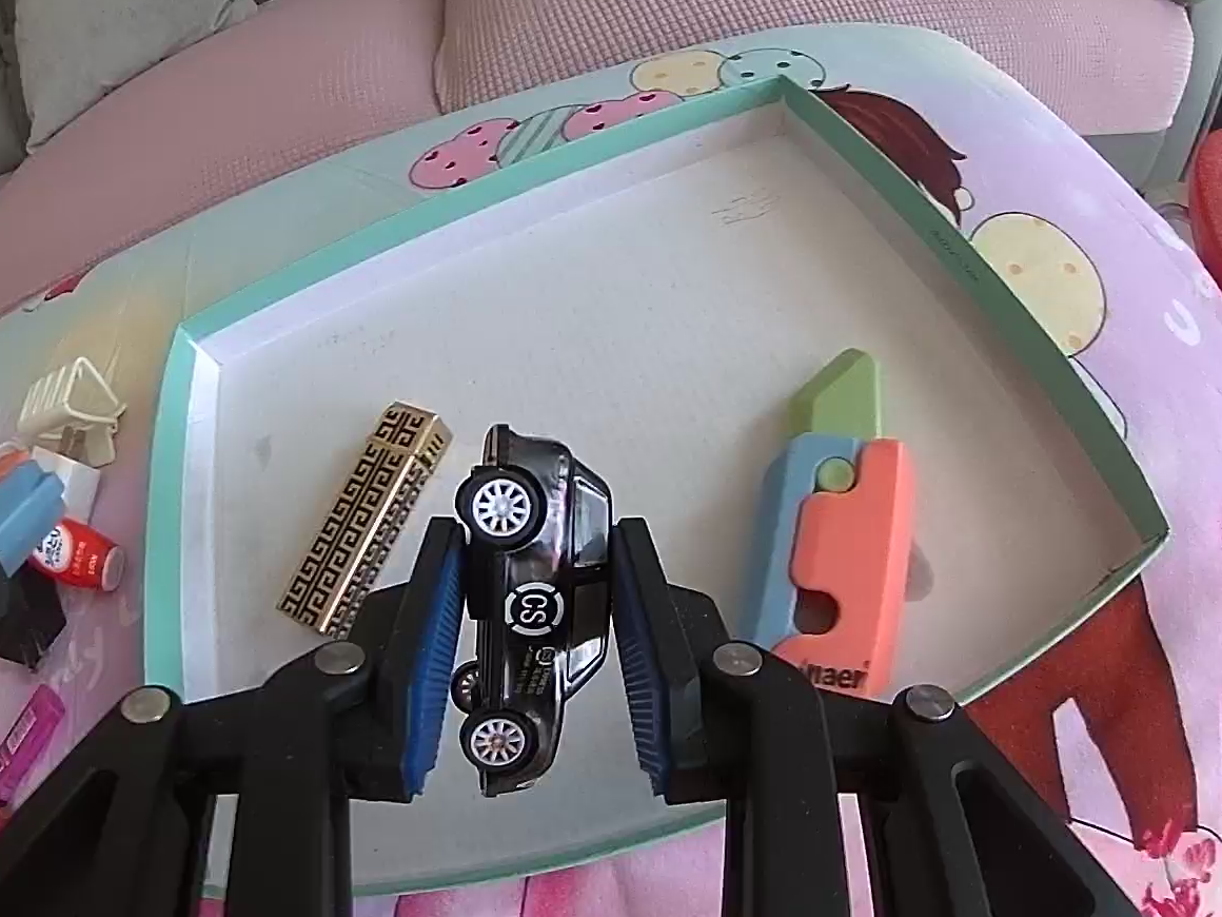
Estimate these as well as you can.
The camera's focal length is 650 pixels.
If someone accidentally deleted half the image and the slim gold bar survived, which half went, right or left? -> right
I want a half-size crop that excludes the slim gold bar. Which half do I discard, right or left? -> left
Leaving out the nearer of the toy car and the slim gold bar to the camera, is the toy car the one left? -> no
